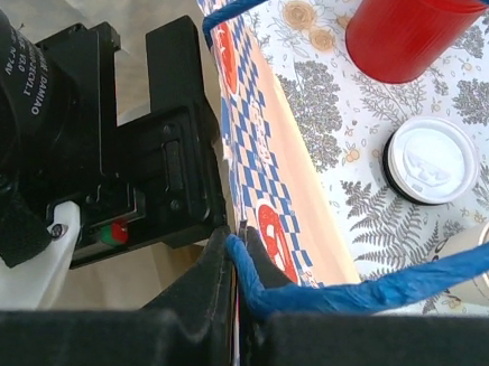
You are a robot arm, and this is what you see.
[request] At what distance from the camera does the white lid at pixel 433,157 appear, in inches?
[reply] Roughly 17.8 inches.
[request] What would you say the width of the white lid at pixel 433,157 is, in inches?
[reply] Roughly 3.6 inches.
